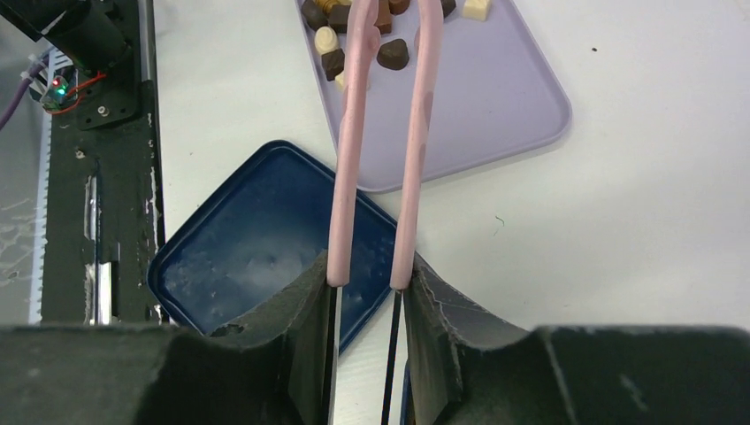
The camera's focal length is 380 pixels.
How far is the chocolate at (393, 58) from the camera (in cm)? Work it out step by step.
Physical size ≈ 2.8 cm
Endpoints: (393, 41), (393, 69)
Size in the image = 69 - 41 = 28 px
Distance from the camera = focal length × physical size / size in the image = 380 × 2.8 / 28 = 38.0 cm
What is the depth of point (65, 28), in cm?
37.8
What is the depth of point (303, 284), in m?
0.106
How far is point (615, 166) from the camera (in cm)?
33.8
